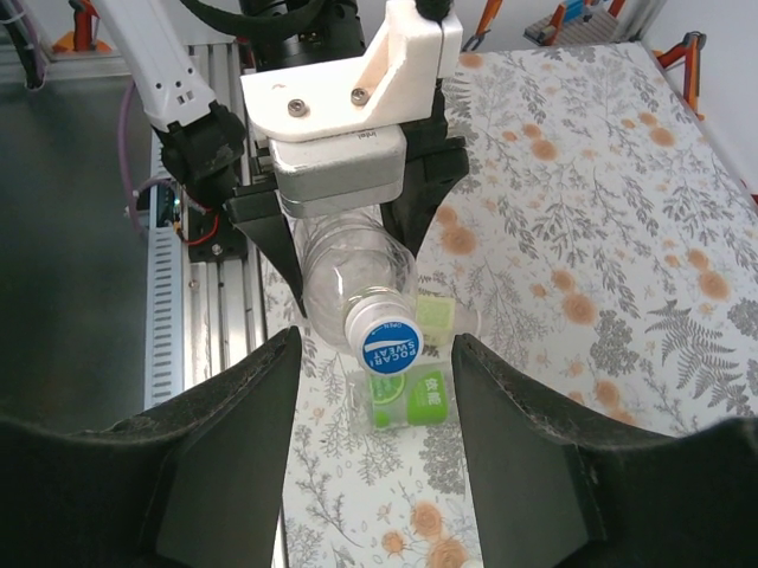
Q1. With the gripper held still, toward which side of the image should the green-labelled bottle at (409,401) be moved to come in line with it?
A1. Left

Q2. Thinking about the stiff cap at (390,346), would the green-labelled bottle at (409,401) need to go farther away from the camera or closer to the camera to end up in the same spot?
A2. Closer

